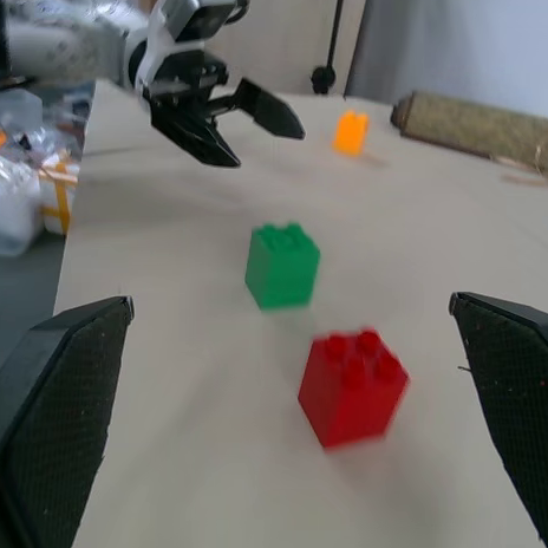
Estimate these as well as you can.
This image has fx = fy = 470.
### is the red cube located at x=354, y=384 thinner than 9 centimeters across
Yes.

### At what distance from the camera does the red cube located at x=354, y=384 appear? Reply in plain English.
The camera sees the red cube located at x=354, y=384 at a depth of 18.7 centimeters.

